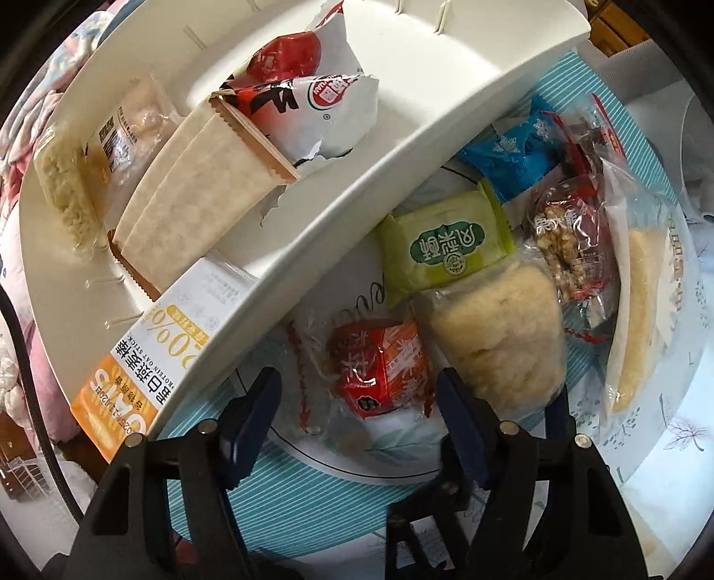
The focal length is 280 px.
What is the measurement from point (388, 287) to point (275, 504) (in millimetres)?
178

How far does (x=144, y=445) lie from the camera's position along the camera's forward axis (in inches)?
2.42

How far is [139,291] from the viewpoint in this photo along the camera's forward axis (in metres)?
0.147

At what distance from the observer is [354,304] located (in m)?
0.137

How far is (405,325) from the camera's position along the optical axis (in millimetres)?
119

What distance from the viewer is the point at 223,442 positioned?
0.242 feet

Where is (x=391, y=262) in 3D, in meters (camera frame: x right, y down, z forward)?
(0.016, -0.018, 0.123)

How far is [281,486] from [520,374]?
0.166 m

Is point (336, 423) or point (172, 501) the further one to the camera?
point (172, 501)

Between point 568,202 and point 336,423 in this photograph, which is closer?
point 568,202

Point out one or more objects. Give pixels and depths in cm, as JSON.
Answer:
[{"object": "red snack pack", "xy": [379, 370], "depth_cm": 11.1}, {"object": "plate", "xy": [348, 459], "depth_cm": 14.8}, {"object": "white bin", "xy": [366, 151], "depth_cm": 12.6}]

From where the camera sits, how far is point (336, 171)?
127 millimetres

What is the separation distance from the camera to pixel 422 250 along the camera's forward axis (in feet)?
0.392

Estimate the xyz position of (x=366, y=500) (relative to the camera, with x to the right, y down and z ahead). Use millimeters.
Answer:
(7, 135, 152)

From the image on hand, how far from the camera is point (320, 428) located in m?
0.147

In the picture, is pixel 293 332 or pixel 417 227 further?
pixel 293 332

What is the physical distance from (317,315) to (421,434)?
90 mm

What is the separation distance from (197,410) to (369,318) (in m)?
0.135
